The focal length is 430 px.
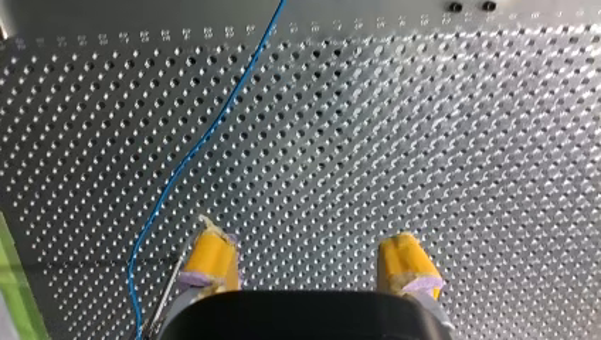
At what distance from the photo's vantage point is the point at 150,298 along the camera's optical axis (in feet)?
1.823

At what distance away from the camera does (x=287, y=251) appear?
51.9 cm

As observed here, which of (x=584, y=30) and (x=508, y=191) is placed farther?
(x=508, y=191)

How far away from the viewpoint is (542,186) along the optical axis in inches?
18.61

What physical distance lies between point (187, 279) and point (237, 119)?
13.42 inches

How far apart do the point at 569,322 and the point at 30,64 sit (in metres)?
0.707

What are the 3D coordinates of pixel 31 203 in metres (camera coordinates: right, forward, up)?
(-0.309, 0.489, -0.024)

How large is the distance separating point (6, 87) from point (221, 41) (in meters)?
0.222

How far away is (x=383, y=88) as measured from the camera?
0.422 meters

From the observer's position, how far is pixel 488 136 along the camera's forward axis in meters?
0.445

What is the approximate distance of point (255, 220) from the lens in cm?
49.7

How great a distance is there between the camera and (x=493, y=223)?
19.56 inches

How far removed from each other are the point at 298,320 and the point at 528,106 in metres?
0.429

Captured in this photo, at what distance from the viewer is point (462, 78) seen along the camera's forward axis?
16.38 inches

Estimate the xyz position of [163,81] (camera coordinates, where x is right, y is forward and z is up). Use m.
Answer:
(-0.136, 0.419, 0.099)

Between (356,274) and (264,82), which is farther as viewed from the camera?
(356,274)

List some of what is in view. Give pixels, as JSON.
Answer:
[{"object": "cable", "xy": [204, 139]}]

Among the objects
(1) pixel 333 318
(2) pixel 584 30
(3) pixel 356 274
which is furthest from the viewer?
(3) pixel 356 274
